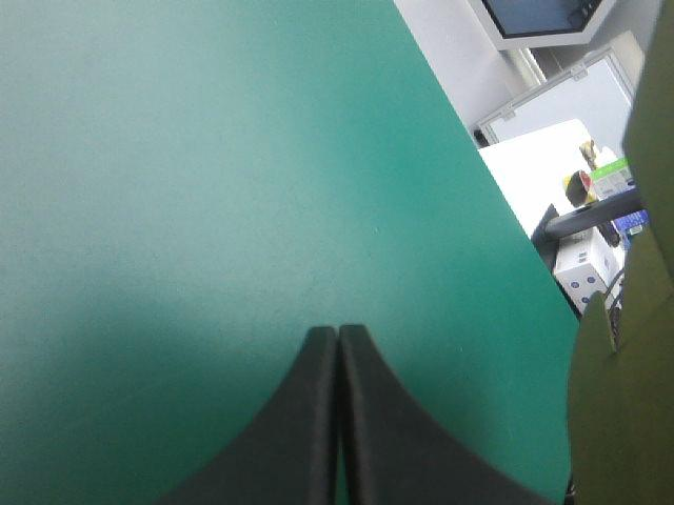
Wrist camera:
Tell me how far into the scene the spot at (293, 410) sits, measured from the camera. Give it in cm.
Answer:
8.2 centimeters
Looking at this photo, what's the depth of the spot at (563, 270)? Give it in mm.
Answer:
844 millimeters
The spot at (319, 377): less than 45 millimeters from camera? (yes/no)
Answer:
No
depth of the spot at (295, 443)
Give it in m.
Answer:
0.072 meters
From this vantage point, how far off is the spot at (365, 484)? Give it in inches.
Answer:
2.5 inches
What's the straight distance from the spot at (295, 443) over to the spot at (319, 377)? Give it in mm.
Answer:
20 millimeters
